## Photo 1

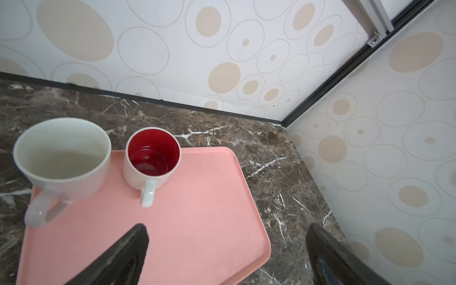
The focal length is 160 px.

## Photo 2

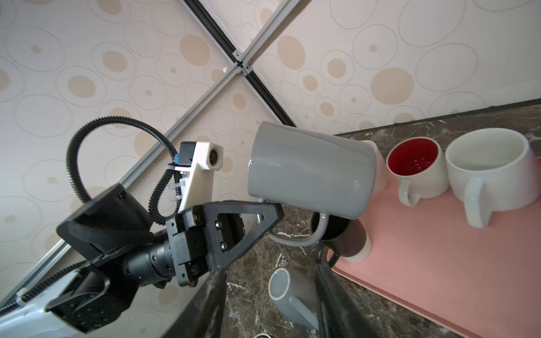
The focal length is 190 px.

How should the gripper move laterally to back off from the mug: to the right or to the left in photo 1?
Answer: Right
